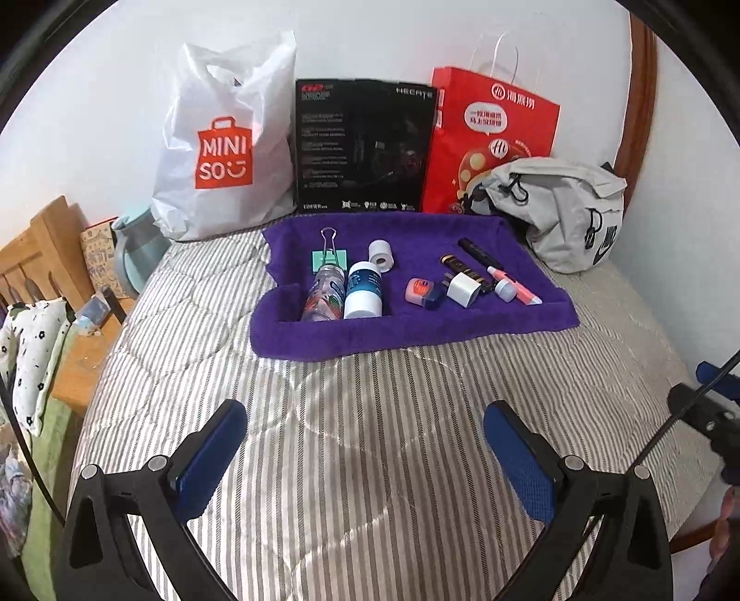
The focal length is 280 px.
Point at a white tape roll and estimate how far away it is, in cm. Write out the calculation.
Pixel: (383, 254)
Opposite edges: (376, 240), (383, 272)
Span in the image = √((383 − 376)² + (272 − 240)²) = 33 px
Actual span ≈ 4.1 cm
Depth = focal length × actual span ÷ span in the image = 280 × 4.1 ÷ 33 = 34.8 cm
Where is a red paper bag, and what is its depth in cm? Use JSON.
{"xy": [490, 133], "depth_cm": 33.9}
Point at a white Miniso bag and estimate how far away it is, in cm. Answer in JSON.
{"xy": [222, 149], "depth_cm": 29.0}
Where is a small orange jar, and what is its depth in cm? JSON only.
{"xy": [418, 290], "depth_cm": 29.8}
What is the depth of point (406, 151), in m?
0.383
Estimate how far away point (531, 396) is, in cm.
23.6
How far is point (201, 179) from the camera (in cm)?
31.3
